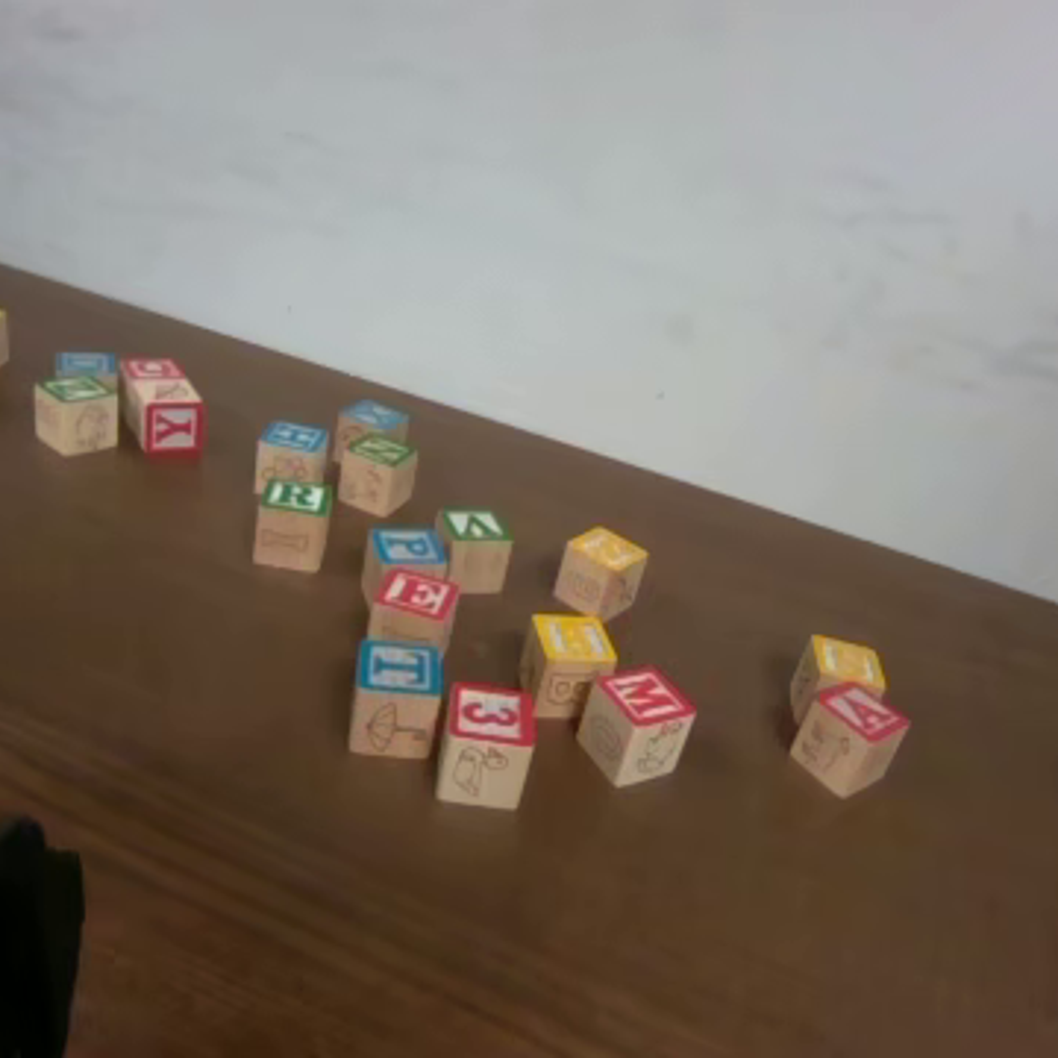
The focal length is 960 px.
(1) Is the x-value of the block at (489,733) larger than that of the blue-faced cube at (292,445) in the image?
Solution: yes
(2) After a top-bottom mirror of this image, would the blue-faced cube at (292,445) sit in the right or left half?
Solution: left
(3) If you pan a magnifier downward starting at the photo's top edge, which of the blue-faced cube at (292,445) or the block at (489,733) does it pass over first?
Solution: the blue-faced cube
(4) If the blue-faced cube at (292,445) and the block at (489,733) were lined up directly in front of the lens without changing how far each is from it, which would stay fully visible, the block at (489,733) or the blue-faced cube at (292,445)?
Solution: the block
